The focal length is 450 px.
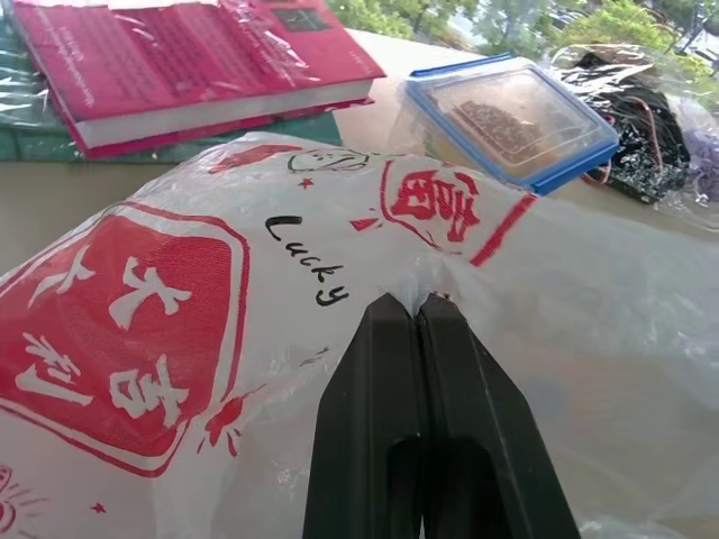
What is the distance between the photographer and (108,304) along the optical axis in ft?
0.403

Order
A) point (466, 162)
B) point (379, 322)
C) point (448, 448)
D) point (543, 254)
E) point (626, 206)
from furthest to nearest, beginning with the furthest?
point (626, 206) > point (466, 162) > point (543, 254) > point (379, 322) > point (448, 448)

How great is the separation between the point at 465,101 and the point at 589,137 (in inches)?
4.92

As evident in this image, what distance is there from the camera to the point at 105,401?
12.1cm

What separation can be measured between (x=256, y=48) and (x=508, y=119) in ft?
0.707

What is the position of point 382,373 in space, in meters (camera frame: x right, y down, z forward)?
(0.004, 0.015, 0.068)

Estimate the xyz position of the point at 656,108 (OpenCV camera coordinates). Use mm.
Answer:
(337, -188, 495)

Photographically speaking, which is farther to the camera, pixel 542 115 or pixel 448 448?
pixel 542 115

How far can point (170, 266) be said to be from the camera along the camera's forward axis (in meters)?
0.125

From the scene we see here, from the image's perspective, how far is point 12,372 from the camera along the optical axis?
0.397ft

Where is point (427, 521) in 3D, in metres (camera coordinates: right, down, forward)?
(0.010, 0.037, 0.065)

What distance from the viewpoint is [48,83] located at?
259 millimetres

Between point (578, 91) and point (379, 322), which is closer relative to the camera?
point (379, 322)

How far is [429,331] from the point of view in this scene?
8.3cm

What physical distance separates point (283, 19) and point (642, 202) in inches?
16.70

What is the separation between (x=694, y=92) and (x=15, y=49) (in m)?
0.709

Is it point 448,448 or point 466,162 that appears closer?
point 448,448

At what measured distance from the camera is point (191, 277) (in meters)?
0.125

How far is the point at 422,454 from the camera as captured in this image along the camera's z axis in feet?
0.198

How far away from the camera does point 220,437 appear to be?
0.350 feet

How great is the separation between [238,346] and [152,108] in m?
0.202

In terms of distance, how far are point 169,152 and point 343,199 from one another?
204 mm

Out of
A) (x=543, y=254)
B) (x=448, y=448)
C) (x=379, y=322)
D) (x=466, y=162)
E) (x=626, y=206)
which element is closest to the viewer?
(x=448, y=448)
